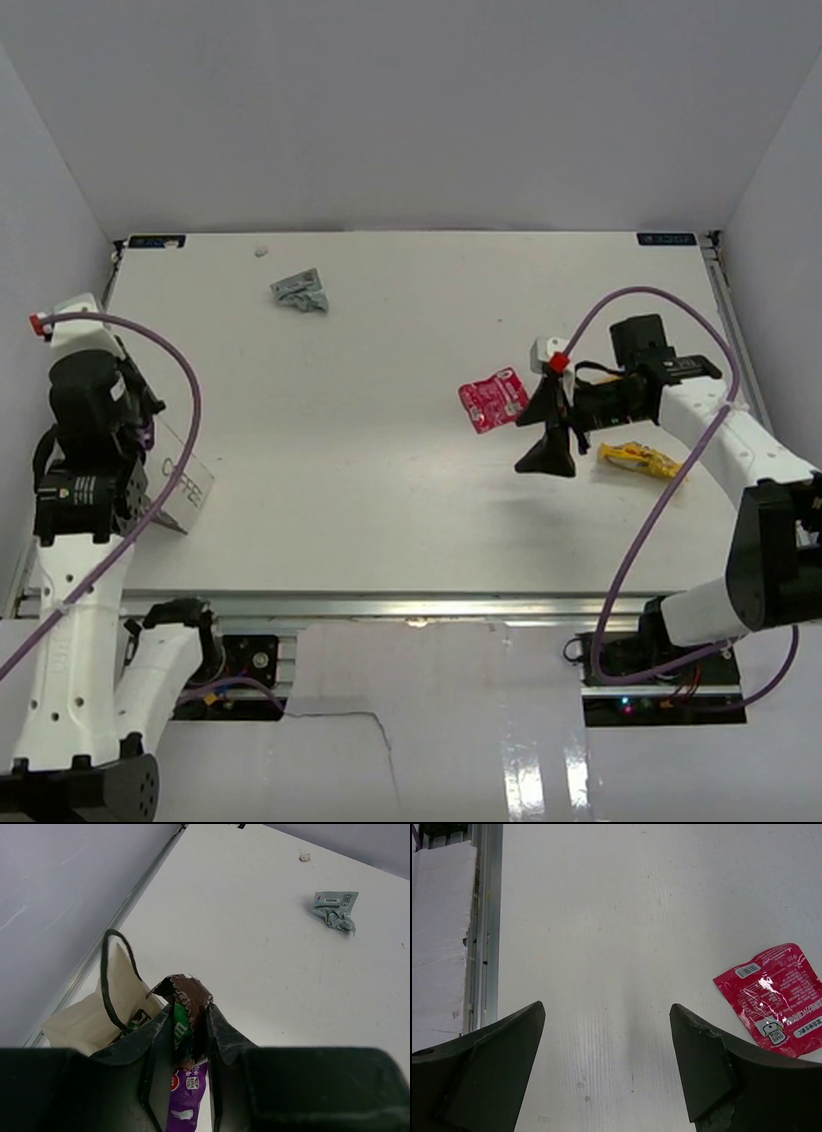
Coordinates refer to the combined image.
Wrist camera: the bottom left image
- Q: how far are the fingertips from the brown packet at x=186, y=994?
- Estimated at 1.9 centimeters.
